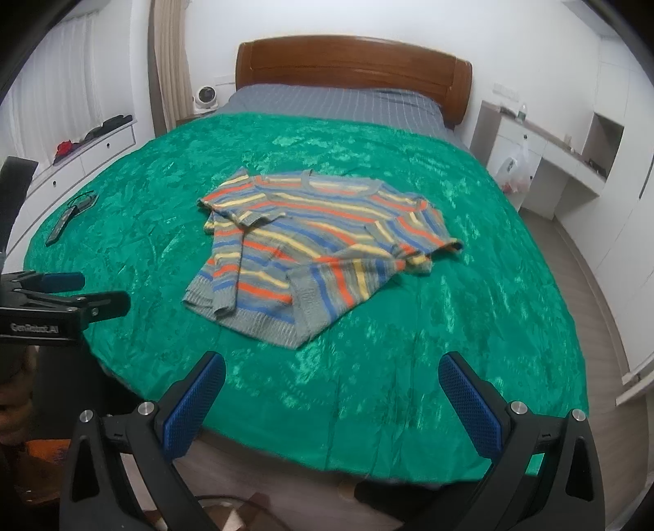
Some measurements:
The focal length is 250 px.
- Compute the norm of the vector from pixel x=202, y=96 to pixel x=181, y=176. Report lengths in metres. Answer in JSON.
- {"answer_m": 1.878}
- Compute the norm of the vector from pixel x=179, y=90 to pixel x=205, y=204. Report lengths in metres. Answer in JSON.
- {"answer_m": 2.393}
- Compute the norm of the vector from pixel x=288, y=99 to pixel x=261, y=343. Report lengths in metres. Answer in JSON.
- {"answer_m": 1.555}
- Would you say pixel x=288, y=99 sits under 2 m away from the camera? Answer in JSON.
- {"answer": true}
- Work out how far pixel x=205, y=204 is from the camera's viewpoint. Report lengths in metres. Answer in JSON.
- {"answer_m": 0.389}
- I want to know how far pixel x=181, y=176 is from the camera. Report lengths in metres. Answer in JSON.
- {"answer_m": 0.533}
